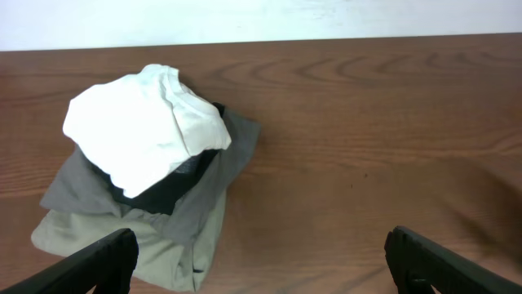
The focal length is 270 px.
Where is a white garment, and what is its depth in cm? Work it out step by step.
Pixel: (140, 123)
Edge pixels: (85, 156), (197, 97)
Span in pixels = √((197 - 85)² + (156 - 97)²) = 127 px
True span ≈ 17.7 cm
Depth = focal length × true span / span in pixels = 270 × 17.7 / 127 = 37.6 cm
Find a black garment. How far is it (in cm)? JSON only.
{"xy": [157, 200], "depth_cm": 38.4}
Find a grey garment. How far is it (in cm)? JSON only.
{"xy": [77, 194], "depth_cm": 41.0}
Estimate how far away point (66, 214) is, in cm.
43.0
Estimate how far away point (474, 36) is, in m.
0.71
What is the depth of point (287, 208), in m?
0.48
